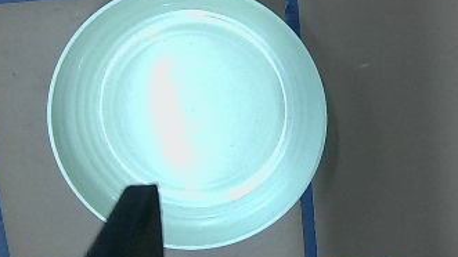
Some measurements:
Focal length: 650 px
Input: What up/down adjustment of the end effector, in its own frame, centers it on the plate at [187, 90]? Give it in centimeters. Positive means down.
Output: 6.2
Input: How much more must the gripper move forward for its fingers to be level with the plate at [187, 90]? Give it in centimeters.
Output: 31.1
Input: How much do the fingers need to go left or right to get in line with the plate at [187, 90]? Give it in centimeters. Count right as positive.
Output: -10.7
